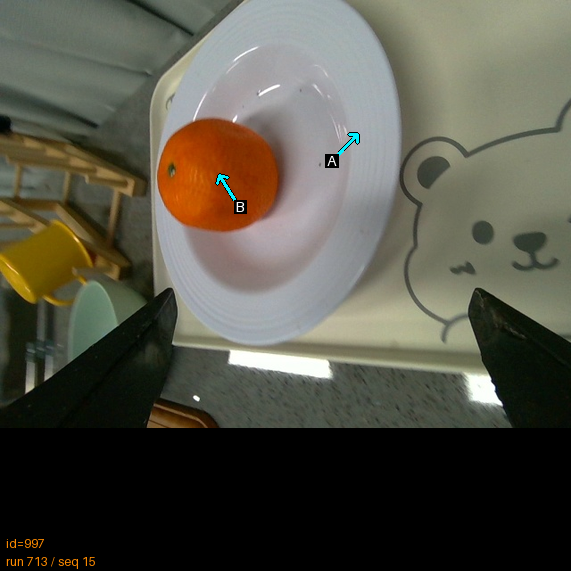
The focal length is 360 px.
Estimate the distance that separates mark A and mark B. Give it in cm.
7.6 centimetres

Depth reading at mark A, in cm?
17.7 centimetres

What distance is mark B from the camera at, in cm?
19.3 centimetres

